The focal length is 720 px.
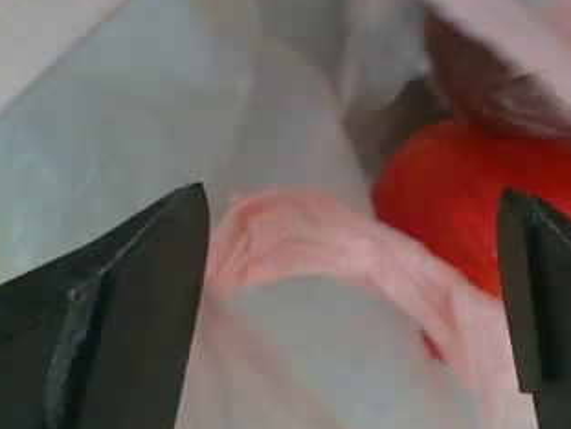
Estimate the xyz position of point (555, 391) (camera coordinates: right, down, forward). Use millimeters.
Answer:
(43, 28, 114)

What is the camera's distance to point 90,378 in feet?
0.31

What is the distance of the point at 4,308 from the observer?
0.09 m

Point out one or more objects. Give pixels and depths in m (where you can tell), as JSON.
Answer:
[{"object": "dark purple fruit", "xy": [485, 77]}, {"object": "red apple", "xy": [485, 189], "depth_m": 0.191}]

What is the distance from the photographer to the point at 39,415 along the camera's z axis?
0.08 metres

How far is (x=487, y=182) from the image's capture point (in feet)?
0.63

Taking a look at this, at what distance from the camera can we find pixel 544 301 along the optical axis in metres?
0.12

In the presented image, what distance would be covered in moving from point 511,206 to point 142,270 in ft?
0.25

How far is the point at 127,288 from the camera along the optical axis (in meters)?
0.11

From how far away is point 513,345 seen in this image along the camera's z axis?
142 millimetres

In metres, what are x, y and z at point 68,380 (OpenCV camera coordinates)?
(-0.025, 0.019, 0.089)

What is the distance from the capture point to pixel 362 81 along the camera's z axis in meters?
0.22
